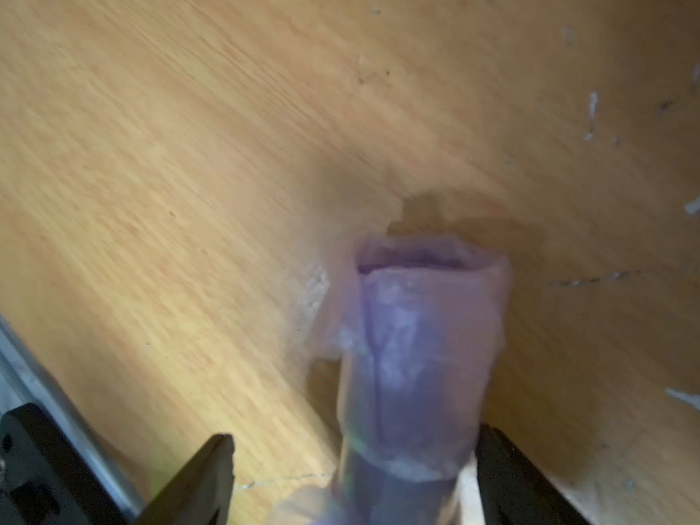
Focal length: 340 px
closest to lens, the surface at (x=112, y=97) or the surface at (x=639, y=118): The surface at (x=639, y=118).
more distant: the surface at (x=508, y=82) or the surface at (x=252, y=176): The surface at (x=252, y=176).
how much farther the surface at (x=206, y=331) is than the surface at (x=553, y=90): 45 millimeters.
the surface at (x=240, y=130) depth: 118 millimeters.
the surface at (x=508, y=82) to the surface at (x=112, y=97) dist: 148 millimeters.
